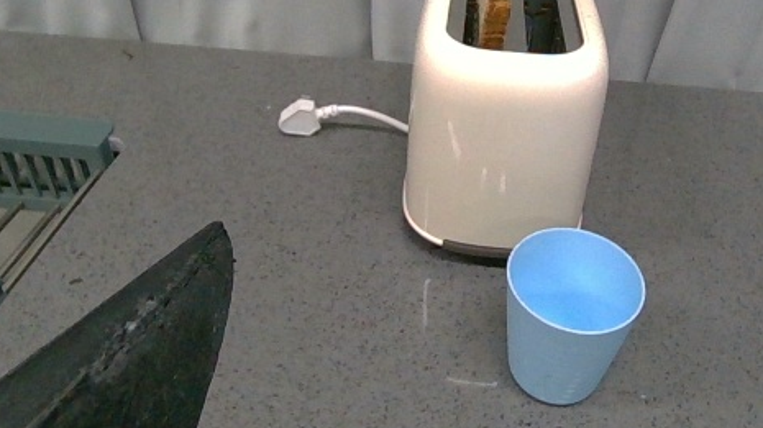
If every pixel's x were replaced by width minus x, which side would the blue cup land on, right or left? left
Bucketing x into two bins where bin 0 is the right half, which does the part of the grey rack at <5, 176> fall in, column 0 or column 1? column 1
If the camera pans right, will the blue cup drift toward the middle of the frame? yes
